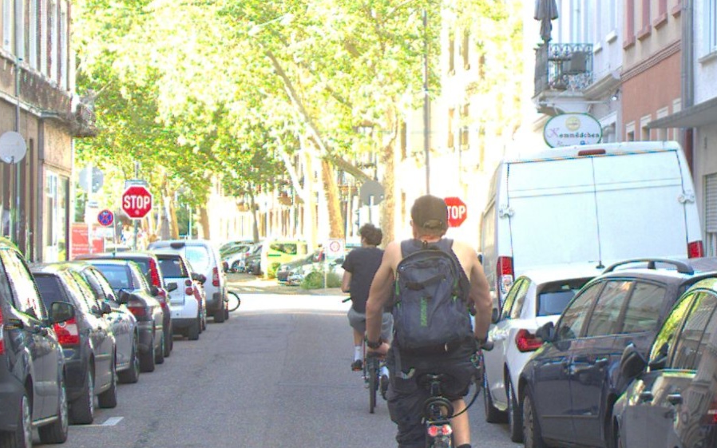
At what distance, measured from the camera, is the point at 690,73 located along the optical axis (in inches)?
1707

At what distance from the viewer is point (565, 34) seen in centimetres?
6784

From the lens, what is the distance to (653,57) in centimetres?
4852

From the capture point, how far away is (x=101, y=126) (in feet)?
226

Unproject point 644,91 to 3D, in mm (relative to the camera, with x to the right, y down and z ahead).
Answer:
(5181, -2378, 49653)

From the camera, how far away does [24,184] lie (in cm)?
5513

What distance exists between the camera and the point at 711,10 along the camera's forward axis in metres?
40.3

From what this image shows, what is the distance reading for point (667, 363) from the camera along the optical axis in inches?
572

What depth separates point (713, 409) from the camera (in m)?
12.4

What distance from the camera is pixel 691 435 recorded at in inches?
477
